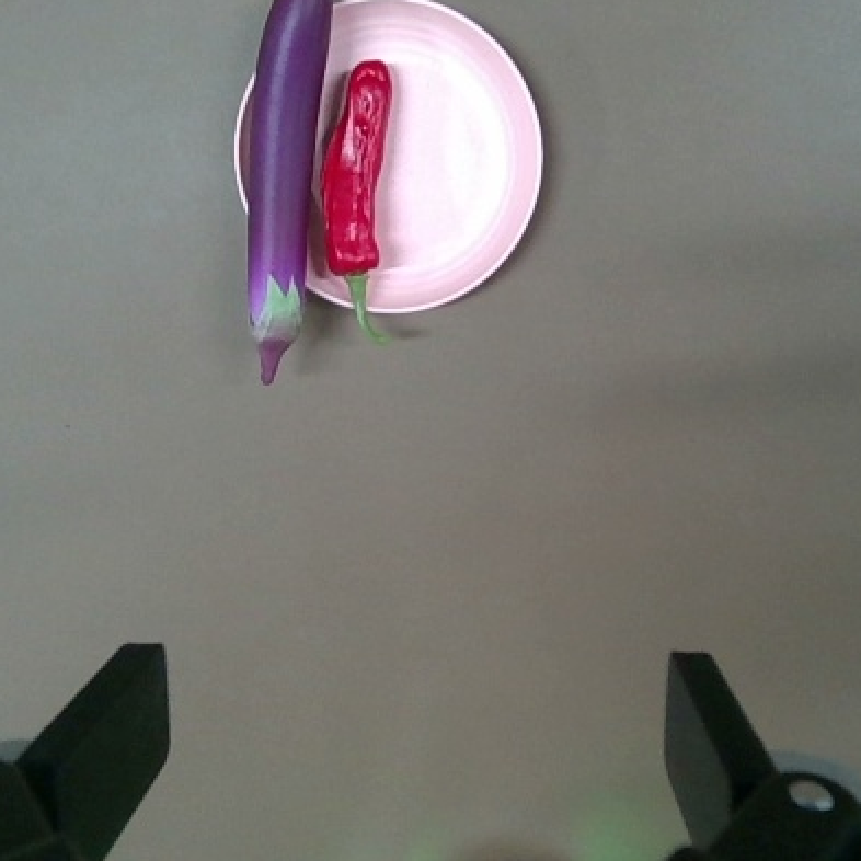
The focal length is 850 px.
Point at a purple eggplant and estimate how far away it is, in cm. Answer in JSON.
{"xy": [292, 60], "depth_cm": 49.1}
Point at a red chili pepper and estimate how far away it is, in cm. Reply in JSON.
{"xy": [360, 136], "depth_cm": 52.7}
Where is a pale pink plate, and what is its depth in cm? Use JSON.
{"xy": [461, 174], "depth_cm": 56.3}
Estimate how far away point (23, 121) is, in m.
0.568
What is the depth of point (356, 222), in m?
0.532
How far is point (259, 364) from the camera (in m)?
0.600
